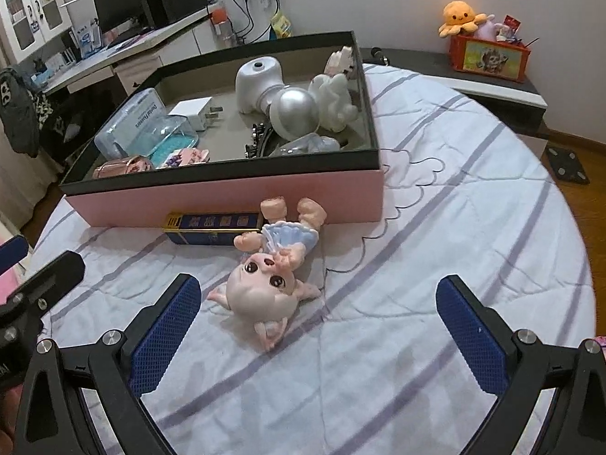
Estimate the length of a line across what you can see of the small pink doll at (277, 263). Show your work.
Real size: about 5.4 cm
Edge pixels: (243, 234), (315, 297)
Apparent size = sqrt((315 - 243)^2 + (297 - 234)^2) = 96 px
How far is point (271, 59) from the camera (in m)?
0.256
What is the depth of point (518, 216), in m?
0.164
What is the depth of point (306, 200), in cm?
15.7
